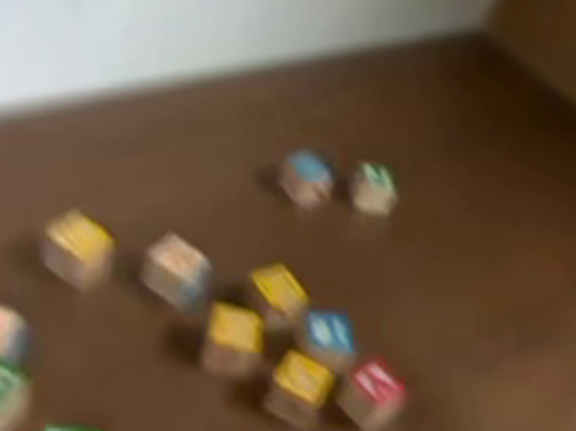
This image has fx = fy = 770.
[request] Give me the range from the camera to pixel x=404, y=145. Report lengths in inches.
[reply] 32.7 in.
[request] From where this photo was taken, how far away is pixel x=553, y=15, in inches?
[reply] 40.5 in.
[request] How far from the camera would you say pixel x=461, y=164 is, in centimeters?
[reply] 83.6 cm.
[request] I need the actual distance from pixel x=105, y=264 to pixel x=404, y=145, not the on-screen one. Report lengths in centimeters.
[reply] 36.5 cm.
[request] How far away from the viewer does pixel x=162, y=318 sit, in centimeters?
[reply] 57.6 cm.
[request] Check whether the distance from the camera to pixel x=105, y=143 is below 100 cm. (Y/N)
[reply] Y.
